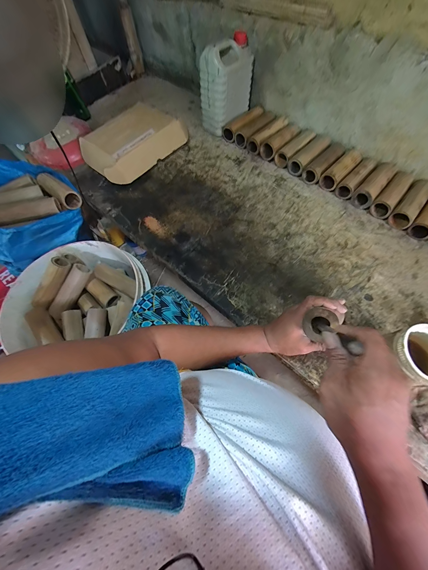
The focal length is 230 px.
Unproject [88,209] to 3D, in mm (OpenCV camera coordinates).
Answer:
(-607, -363, 1128)

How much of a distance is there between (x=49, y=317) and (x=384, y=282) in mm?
952

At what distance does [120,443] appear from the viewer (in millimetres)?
184

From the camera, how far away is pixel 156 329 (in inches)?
16.75

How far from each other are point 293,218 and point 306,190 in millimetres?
130

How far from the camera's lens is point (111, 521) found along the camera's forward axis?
16.4 cm

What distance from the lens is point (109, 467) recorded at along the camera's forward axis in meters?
0.174

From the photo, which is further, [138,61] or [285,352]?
[138,61]

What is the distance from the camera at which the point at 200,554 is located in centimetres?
18.6

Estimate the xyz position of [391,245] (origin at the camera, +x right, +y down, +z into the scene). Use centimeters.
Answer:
(48.2, -10.8, 63.5)

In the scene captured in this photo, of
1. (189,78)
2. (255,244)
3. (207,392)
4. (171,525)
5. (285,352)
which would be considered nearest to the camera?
(171,525)

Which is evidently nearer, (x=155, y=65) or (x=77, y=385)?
(x=77, y=385)

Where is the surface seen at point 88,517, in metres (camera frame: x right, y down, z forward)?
(-0.086, 0.159, 0.160)

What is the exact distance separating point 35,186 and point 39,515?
83.5cm

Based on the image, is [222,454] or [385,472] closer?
[385,472]

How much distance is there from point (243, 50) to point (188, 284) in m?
0.758

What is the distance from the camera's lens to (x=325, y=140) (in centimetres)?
78.3

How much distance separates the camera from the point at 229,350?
436 mm

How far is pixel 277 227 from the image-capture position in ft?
2.182

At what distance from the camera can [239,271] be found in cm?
60.0

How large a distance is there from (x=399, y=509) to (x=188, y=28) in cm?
137.6

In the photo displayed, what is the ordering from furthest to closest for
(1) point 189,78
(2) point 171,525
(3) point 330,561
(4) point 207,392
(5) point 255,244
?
(1) point 189,78, (5) point 255,244, (4) point 207,392, (3) point 330,561, (2) point 171,525

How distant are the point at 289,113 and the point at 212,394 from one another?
94.3 cm
